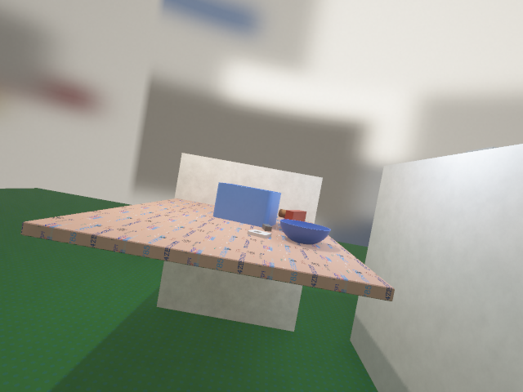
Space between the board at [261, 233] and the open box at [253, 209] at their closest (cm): 15.0
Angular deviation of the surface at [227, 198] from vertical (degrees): 0
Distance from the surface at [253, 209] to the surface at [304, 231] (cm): 30.9
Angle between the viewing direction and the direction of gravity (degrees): 88
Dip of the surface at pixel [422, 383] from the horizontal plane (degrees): 90
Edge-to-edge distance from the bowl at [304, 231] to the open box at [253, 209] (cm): 11.9
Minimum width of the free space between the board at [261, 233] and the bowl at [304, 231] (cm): 3.8
